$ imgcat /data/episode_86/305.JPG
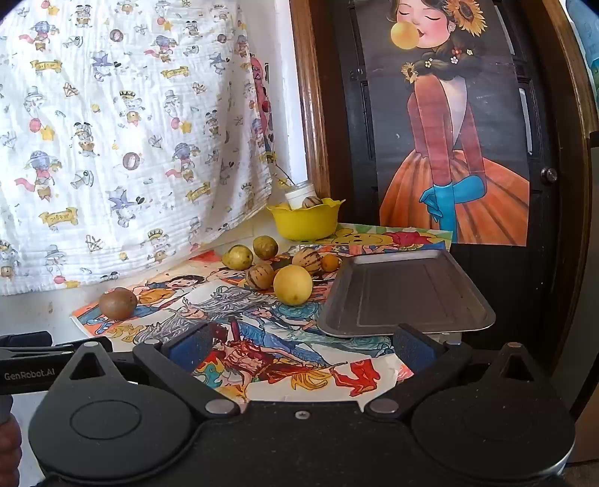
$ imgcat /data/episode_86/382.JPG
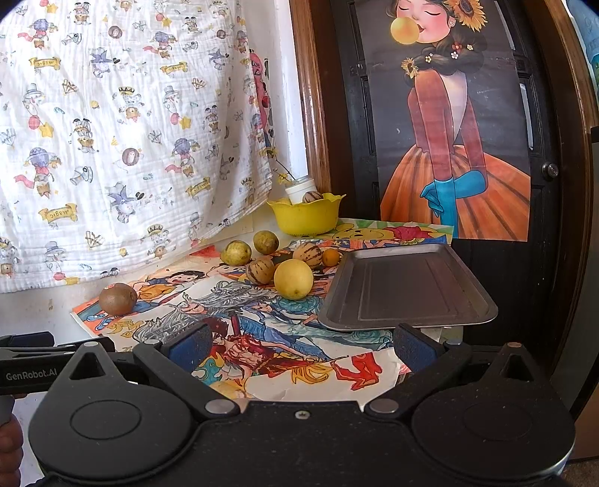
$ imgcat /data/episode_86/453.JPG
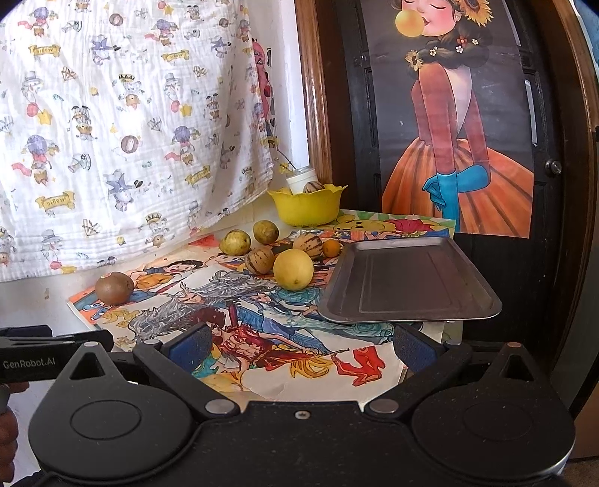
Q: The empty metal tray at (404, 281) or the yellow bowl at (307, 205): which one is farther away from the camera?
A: The yellow bowl
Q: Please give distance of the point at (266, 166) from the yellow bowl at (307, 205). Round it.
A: 18 centimetres
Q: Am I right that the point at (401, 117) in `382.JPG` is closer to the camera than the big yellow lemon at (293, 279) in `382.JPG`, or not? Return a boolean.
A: False
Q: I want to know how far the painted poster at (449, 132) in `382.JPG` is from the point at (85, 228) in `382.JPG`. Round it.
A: 107 centimetres
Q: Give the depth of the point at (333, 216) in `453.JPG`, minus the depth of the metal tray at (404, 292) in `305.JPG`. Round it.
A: 36 centimetres
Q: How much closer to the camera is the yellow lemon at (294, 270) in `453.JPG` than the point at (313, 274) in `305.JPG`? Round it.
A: 15 centimetres
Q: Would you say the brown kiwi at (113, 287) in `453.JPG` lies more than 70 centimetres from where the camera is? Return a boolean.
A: False
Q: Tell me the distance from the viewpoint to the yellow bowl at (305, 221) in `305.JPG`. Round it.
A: 71 centimetres
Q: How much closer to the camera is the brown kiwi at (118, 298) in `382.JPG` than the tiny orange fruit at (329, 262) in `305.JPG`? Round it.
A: 16 centimetres
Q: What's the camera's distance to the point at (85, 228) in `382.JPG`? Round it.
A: 36 centimetres
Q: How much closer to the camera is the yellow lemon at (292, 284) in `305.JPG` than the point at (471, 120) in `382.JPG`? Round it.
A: 39 centimetres
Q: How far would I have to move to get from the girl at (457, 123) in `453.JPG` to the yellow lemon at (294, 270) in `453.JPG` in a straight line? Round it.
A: 85 centimetres
